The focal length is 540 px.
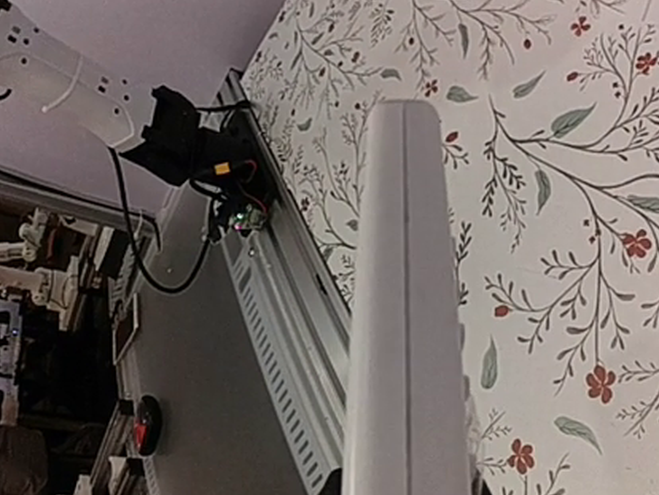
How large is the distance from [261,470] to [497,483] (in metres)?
0.266

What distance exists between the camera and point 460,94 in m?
0.373

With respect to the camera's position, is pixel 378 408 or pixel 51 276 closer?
pixel 378 408

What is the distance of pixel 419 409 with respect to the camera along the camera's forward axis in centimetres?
6.8

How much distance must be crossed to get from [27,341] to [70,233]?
2.797m

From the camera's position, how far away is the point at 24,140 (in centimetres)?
74.4

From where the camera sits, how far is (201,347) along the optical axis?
644 mm

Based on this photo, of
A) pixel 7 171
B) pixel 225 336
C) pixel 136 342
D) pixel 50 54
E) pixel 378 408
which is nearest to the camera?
pixel 378 408

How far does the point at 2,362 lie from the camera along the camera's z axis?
3414 mm

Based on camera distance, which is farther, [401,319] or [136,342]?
[136,342]

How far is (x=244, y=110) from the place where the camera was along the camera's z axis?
2.249ft

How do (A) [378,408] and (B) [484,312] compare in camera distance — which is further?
(B) [484,312]

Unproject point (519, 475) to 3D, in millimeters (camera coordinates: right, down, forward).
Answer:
(102, 128, 271)

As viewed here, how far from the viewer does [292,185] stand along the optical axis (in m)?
0.542

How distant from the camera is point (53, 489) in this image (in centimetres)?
263.8

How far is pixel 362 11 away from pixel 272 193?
0.687ft

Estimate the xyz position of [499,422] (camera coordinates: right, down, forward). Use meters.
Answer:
(0.095, 0.102, 0.291)

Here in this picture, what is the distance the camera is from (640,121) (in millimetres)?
252

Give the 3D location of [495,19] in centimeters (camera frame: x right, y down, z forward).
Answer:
(11.8, -16.5, 35.7)

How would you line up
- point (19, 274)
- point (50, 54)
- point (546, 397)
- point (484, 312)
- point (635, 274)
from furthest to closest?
1. point (19, 274)
2. point (50, 54)
3. point (484, 312)
4. point (546, 397)
5. point (635, 274)

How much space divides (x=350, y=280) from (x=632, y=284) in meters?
0.232

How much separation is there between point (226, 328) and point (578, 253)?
41.8 cm

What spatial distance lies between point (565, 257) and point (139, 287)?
801 mm
